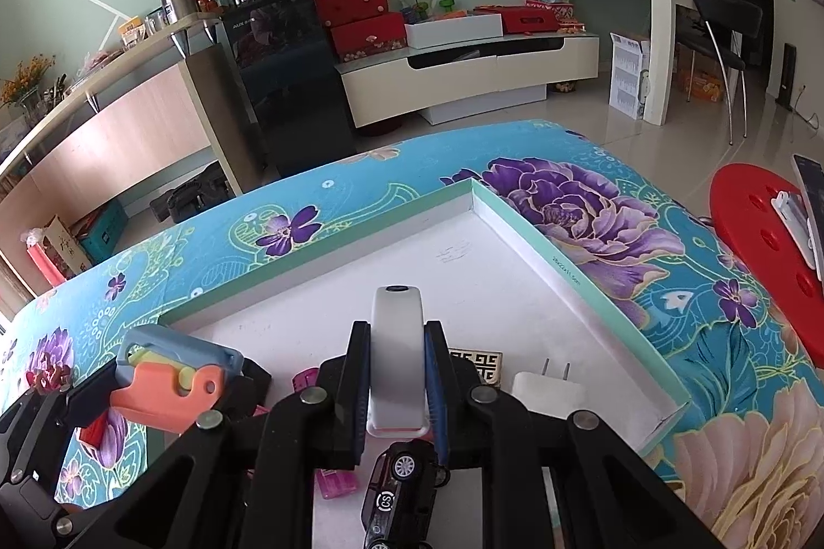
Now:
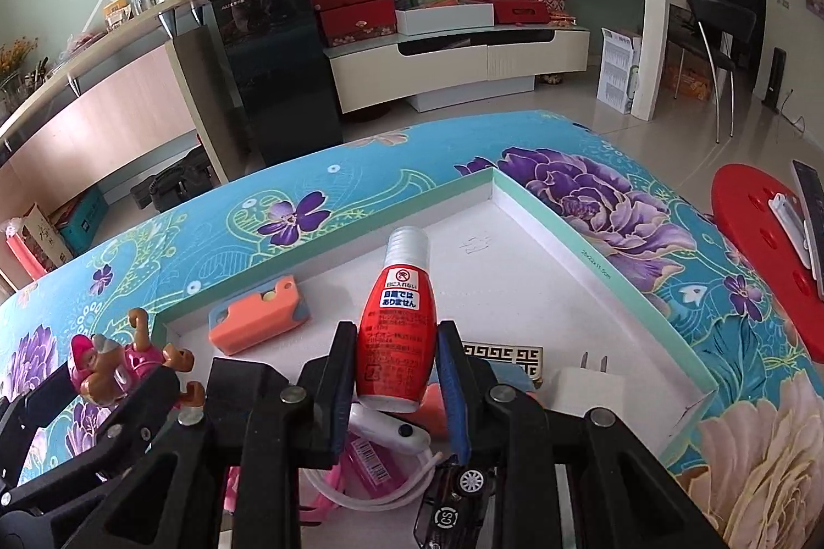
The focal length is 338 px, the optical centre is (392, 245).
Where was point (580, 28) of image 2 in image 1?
[590, 35]
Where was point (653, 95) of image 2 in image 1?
[665, 99]
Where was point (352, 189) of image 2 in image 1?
[342, 203]
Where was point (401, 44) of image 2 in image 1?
[411, 58]
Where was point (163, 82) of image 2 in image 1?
[179, 99]
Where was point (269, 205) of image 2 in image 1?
[267, 218]
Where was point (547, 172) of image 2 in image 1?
[531, 181]
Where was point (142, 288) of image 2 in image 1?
[152, 294]
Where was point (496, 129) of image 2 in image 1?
[486, 141]
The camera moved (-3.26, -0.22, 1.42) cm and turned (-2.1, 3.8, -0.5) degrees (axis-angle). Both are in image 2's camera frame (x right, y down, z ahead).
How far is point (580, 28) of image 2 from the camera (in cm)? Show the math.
Same point in image 1: (590, 35)
Lens distortion: too large to triangulate
Depth by eye ≈ 124.8 cm
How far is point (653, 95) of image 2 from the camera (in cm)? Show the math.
Same point in image 1: (665, 99)
Lens distortion: too large to triangulate
Depth by eye ≈ 111.5 cm
